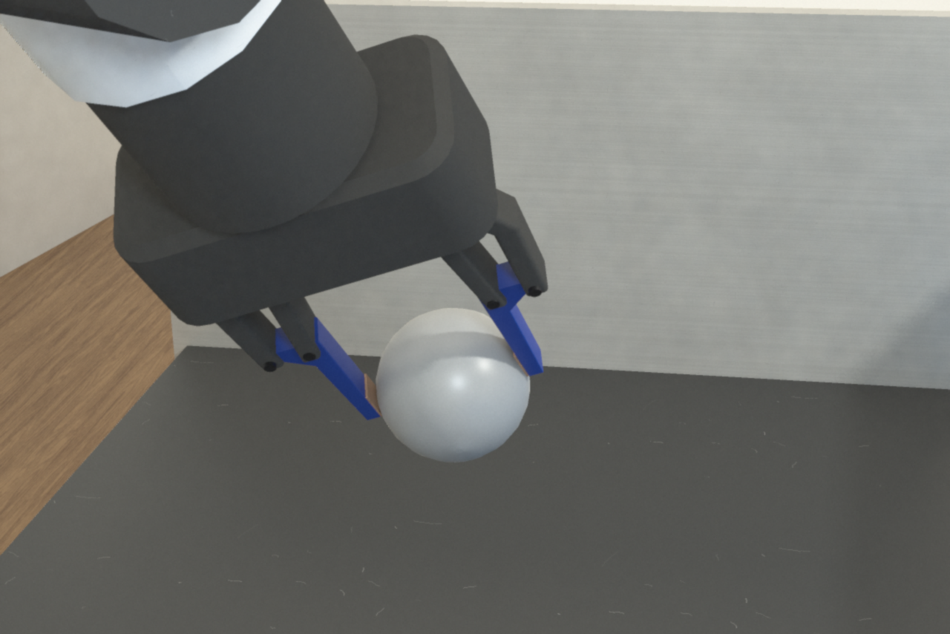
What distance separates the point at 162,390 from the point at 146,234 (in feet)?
2.93

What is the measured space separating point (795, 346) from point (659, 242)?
0.13 m

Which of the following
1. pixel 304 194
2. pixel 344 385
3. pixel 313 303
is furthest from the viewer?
pixel 313 303

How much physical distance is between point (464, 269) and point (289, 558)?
1.995 ft

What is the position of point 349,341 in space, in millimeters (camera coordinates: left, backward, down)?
(102, -1480, 20)

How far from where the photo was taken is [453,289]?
144.5 centimetres

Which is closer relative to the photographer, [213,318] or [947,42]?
[213,318]

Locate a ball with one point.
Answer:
(451,385)

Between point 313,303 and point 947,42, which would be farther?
point 313,303

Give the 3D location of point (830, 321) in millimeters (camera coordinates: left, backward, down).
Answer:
(-273, -1394, 4)

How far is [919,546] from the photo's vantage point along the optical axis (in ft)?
3.83

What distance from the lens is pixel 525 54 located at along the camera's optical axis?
136.3 cm

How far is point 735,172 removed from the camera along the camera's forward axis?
4.480 ft

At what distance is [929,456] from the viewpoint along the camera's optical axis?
1288mm

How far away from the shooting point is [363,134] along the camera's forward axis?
1.727ft

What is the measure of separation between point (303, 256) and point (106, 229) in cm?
400.6

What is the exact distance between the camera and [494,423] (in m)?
0.65

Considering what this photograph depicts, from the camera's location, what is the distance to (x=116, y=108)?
1.590ft
